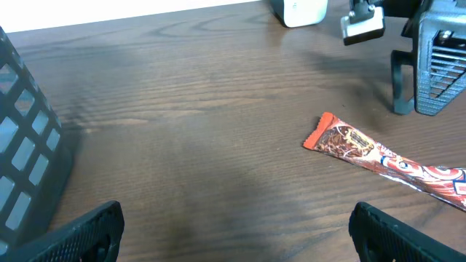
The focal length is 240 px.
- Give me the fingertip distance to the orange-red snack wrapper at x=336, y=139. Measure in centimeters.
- 19.5 centimeters
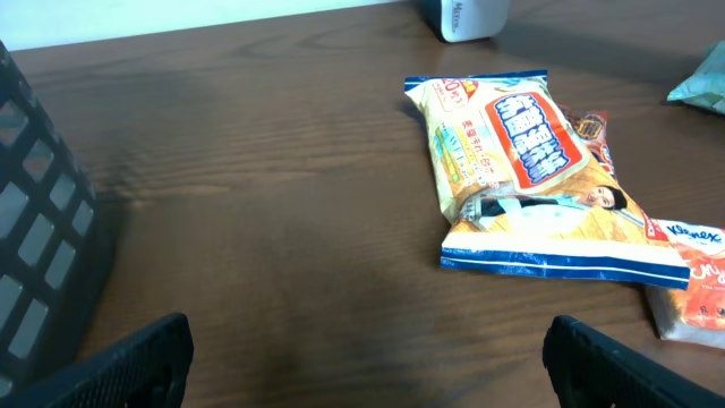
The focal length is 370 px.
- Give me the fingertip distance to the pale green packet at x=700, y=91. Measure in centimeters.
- 41.5 centimeters
